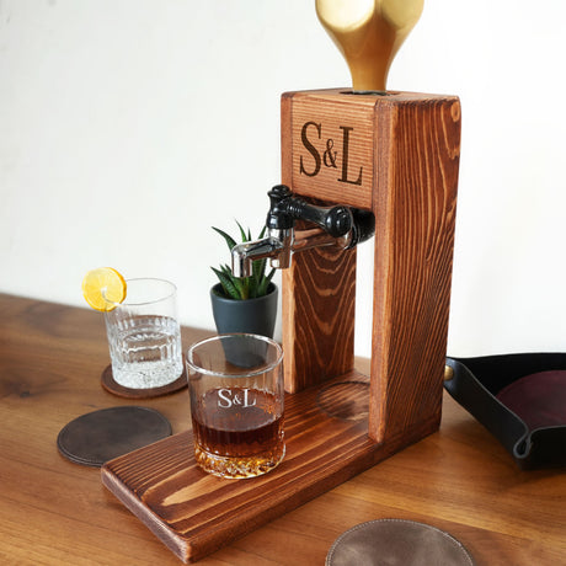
1. Tell me the distance from the camera to the lemon slice.
40.6 in
2. What is the distance between the camera and the small black plant pot?
40.2 in
3. Tell me if point 422,402 is nearer to the camera than 20 in.
no
